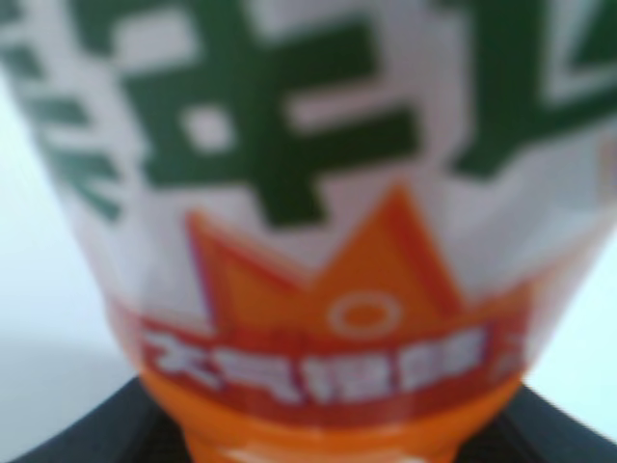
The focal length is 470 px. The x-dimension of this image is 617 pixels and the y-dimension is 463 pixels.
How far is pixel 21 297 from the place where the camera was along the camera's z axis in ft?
0.661

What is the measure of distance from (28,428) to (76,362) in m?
0.026

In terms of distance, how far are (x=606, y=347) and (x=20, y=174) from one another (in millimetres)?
289

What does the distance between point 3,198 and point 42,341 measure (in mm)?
88

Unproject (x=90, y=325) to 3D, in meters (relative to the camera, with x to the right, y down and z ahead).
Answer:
(-0.089, 0.045, 0.195)

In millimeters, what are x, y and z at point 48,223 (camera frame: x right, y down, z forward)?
(-125, 4, 231)

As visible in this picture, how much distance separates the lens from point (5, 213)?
230mm

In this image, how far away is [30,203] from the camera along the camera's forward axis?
0.239 m

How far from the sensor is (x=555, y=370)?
0.607 ft

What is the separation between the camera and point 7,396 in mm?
177

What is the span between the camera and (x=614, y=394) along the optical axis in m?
0.183

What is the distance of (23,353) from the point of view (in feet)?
0.614

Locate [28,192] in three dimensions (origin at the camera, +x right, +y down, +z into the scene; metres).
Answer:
(-0.143, -0.012, 0.244)

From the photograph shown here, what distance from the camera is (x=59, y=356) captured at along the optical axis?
18.6cm

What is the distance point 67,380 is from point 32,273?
0.181 ft

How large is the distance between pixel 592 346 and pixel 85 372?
0.201 m

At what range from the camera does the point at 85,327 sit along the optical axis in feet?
0.637
